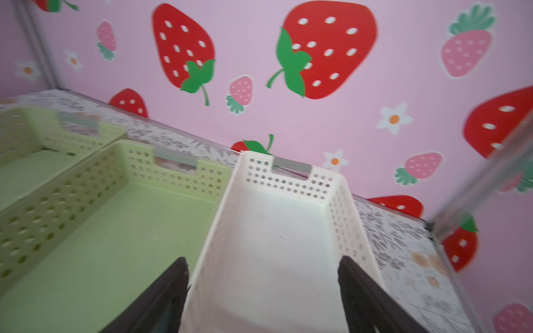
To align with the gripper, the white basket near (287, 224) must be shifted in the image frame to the left.
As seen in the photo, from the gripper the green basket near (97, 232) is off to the left.
